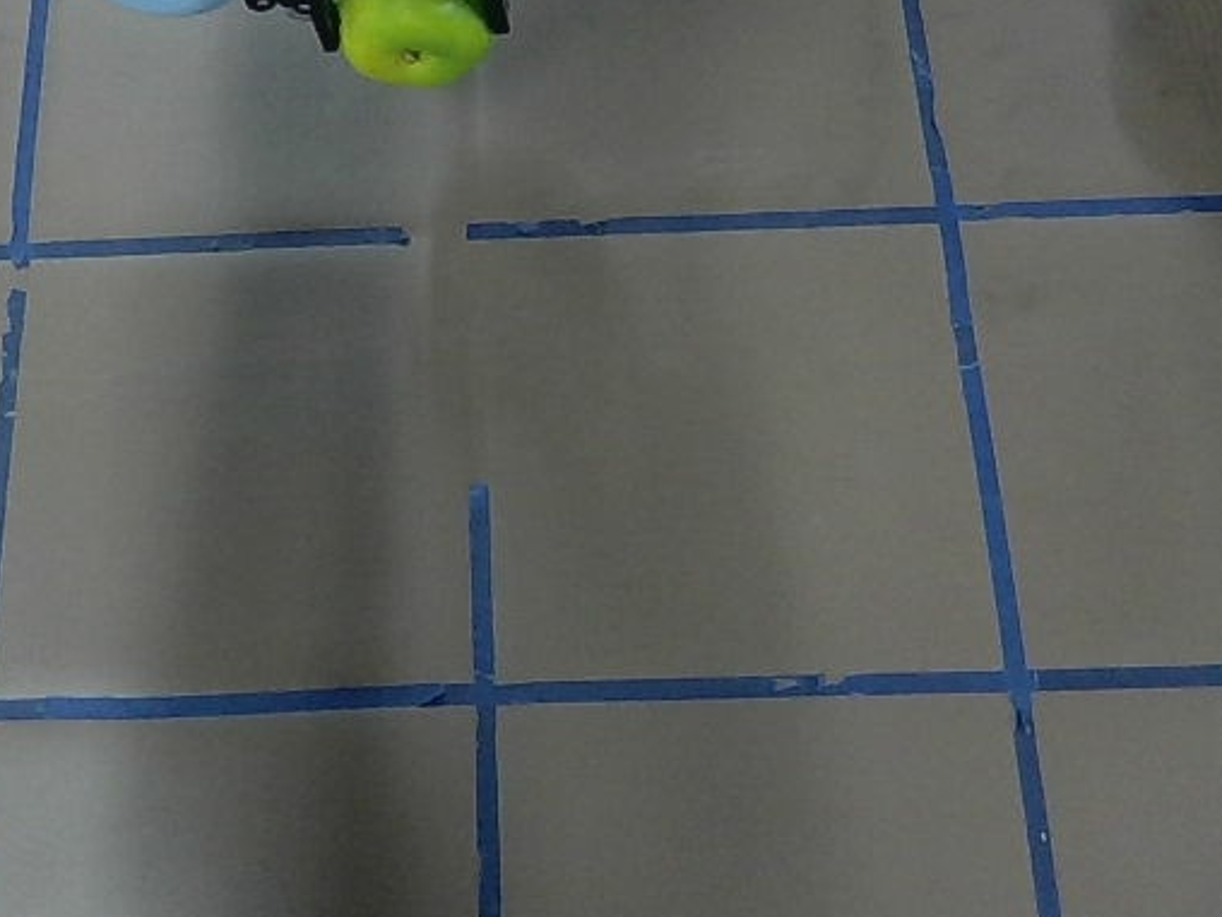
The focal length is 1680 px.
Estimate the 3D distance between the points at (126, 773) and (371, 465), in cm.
18.4
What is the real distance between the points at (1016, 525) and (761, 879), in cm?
20.7
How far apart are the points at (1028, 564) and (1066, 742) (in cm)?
8.2
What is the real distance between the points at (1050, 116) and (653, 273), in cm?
23.3
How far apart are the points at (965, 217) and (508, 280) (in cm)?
23.9
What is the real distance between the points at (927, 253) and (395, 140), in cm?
28.5
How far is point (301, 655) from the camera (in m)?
0.797
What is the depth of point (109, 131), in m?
0.920
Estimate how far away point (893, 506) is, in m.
0.812
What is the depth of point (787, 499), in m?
0.820
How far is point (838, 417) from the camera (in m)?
0.831
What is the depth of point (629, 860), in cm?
75.2
